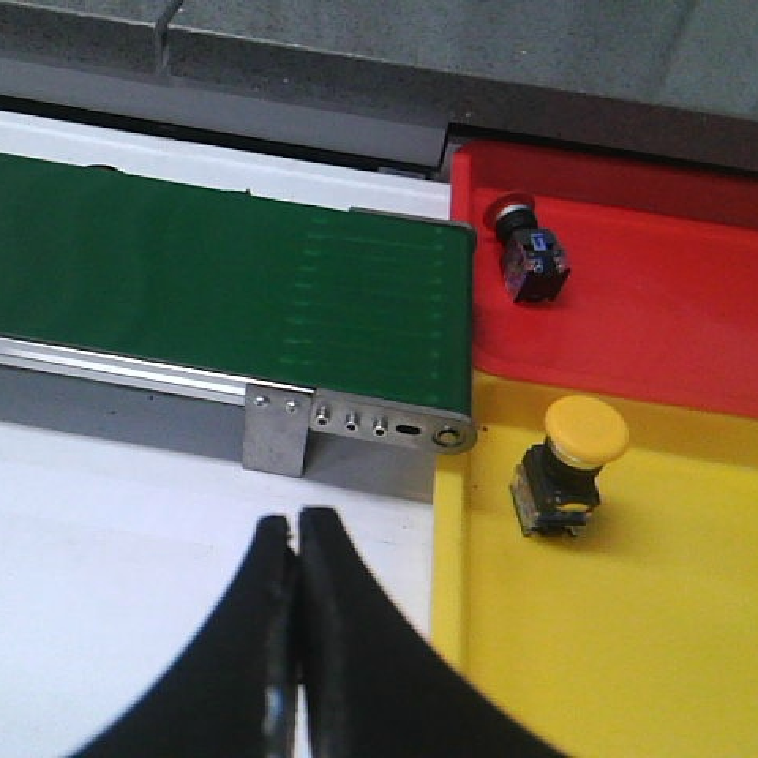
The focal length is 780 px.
Where does the yellow tray @ [640, 635] lie vertically with respect to the gripper's line of approach, according to the wrist camera?
Answer:
According to the wrist camera, the yellow tray @ [640, 635] sits relative to the claw's center line at 18 cm down.
